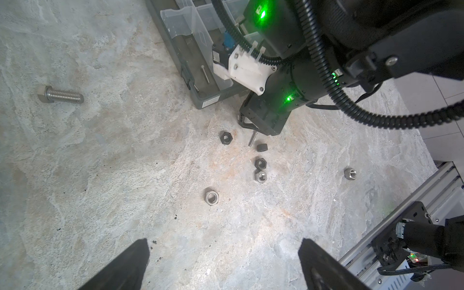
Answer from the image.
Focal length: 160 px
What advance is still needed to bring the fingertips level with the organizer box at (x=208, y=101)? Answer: The forward offset of the organizer box at (x=208, y=101) from the gripper's fingertips along the gripper's pointing direction is 0.245 m.
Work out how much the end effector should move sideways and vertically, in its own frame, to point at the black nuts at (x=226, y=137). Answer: To center the black nuts at (x=226, y=137) on the tool axis, the gripper moves 0.007 m right and 0.030 m down.
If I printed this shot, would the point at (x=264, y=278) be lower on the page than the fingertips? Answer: Yes.
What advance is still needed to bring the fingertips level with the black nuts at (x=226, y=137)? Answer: The forward offset of the black nuts at (x=226, y=137) from the gripper's fingertips along the gripper's pointing direction is 0.236 m.
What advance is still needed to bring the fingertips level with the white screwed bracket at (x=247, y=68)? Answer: The forward offset of the white screwed bracket at (x=247, y=68) from the gripper's fingertips along the gripper's pointing direction is 0.171 m.
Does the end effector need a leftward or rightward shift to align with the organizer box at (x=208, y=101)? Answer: Horizontally, the organizer box at (x=208, y=101) is offset from the gripper to the left.
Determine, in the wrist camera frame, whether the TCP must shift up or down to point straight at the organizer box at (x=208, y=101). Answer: Seen from the hand camera, aiming at the organizer box at (x=208, y=101) calls for a shift up.
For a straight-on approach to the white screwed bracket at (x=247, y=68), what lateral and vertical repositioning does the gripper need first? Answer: Centering the claw on the white screwed bracket at (x=247, y=68) means moving it 0.031 m right and 0.085 m up.
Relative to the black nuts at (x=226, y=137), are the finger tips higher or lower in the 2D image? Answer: In the 2D image, the finger tips appear lower than the black nuts at (x=226, y=137).
